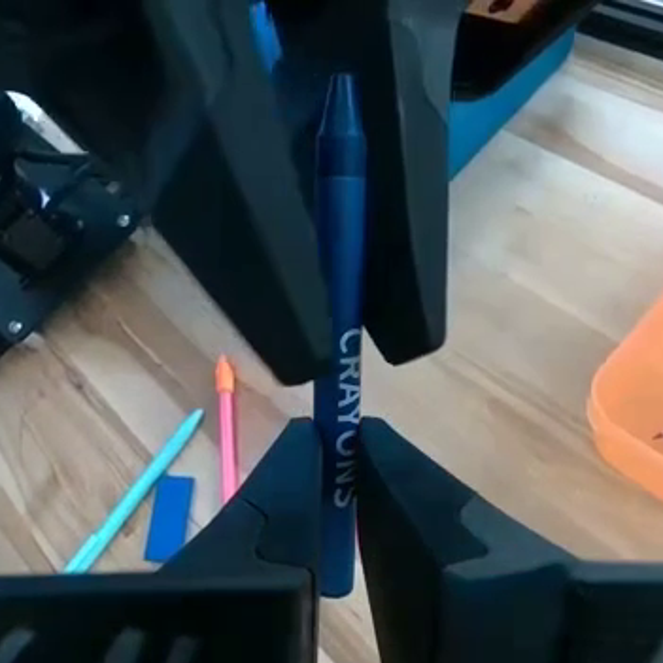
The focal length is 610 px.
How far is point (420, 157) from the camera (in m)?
0.095
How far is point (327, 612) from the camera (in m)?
0.313
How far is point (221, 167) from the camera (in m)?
0.077
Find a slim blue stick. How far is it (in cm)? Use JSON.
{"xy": [340, 152], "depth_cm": 9.1}
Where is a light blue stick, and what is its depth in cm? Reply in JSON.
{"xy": [97, 541], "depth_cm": 36.1}
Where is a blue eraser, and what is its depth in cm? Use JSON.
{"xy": [172, 492], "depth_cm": 36.4}
